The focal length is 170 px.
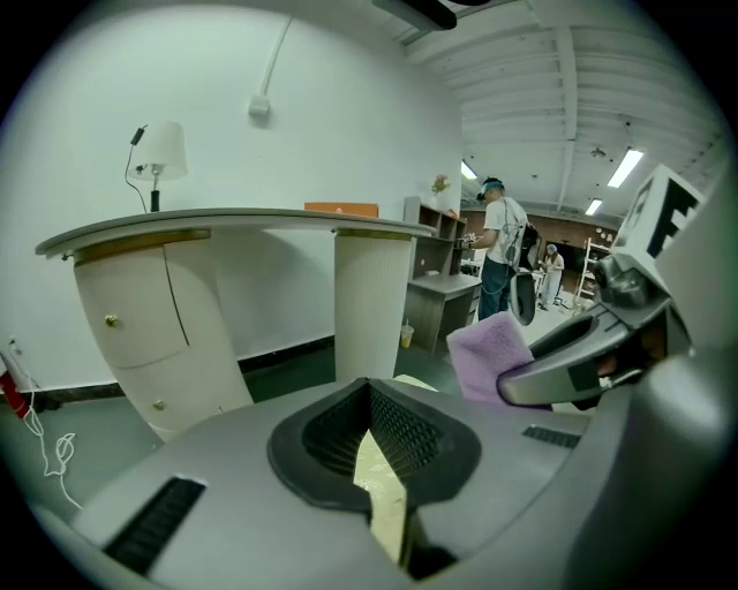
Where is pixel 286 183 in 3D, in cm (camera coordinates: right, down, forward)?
(-38.6, -53.3, 70.8)

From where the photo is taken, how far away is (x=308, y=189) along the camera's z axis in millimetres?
780

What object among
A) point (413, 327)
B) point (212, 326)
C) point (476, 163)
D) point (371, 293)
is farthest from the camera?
point (476, 163)

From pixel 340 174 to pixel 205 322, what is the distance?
0.932 m

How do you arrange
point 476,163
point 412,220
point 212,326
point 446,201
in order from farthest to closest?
point 476,163 > point 446,201 > point 412,220 > point 212,326

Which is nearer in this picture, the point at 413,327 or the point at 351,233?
the point at 351,233

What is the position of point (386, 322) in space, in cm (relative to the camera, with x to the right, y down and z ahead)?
(7.0, 9.9, 62.8)

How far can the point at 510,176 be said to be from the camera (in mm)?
2666

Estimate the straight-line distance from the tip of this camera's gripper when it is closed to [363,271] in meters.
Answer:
0.452

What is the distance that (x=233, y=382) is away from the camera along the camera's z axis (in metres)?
0.445

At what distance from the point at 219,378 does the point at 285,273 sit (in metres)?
0.564

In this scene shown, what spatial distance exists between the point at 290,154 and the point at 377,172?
54.8 cm

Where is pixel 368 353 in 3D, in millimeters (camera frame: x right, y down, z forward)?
(3, 226, 655)

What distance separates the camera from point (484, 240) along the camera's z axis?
1.177m

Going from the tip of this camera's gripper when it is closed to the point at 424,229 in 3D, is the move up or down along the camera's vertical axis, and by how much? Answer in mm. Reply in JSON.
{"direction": "up", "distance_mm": 249}

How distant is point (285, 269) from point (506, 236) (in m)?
1.497

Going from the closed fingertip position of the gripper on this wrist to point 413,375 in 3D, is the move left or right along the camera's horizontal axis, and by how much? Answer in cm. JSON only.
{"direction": "right", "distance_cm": 25.5}

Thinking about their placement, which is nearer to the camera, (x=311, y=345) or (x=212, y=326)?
(x=212, y=326)

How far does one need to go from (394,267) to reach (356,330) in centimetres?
26.0

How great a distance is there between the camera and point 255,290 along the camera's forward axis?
0.755 meters

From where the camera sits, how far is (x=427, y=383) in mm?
881

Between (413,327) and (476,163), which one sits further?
(476,163)

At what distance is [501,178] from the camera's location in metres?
2.867

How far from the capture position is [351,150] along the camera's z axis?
2.722ft

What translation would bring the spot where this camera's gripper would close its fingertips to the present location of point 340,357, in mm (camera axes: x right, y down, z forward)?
(-123, 216, 608)

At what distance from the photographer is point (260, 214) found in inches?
10.77

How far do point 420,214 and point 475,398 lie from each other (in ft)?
4.540
